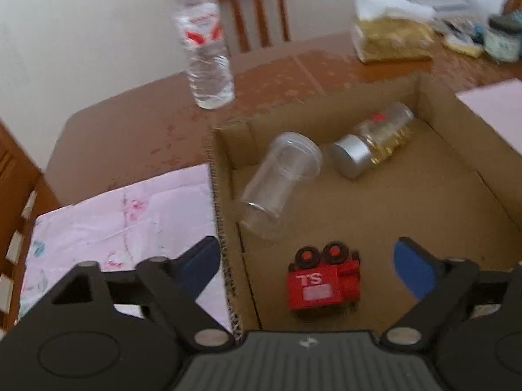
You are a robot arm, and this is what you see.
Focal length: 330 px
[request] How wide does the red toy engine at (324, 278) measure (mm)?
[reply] 52 mm
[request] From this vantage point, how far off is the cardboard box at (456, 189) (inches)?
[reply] 11.5 in
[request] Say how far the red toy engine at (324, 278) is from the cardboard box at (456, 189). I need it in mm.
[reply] 161 mm
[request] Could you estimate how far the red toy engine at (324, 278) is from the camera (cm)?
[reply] 21.7 cm
